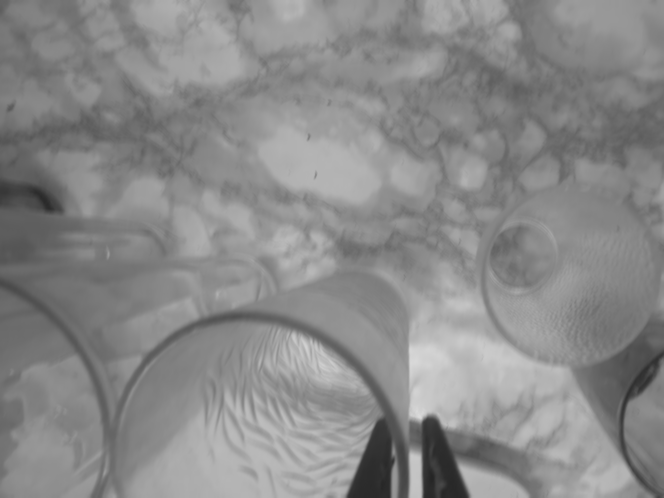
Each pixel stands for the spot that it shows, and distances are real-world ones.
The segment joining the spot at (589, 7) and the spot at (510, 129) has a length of 84 millimetres.
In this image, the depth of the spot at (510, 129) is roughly 193 millimetres.
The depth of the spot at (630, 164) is 174 millimetres.
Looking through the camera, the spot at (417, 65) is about 207 millimetres away.
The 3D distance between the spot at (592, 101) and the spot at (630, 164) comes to 45 millimetres.
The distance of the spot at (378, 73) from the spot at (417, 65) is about 26 millimetres.
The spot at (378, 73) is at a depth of 215 millimetres.
